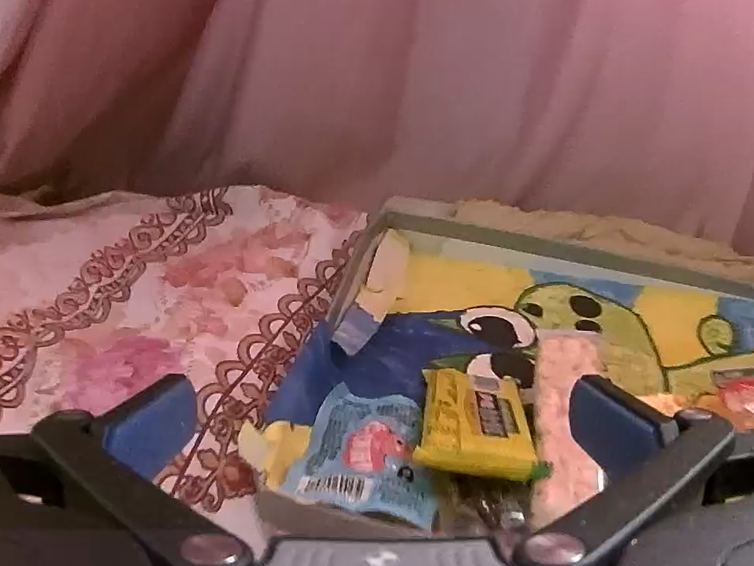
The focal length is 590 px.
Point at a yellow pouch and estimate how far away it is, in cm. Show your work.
Pixel: (473, 418)
Opposite edges: (424, 416), (530, 433)
Size in pixels = sqrt((530 - 424)^2 + (433 - 416)^2) = 107 px
True size: about 5.1 cm
Distance = focal length * true size / size in pixels = 590 * 5.1 / 107 = 28.1 cm
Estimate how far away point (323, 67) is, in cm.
52.5
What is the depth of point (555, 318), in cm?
39.5
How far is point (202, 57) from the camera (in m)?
0.525
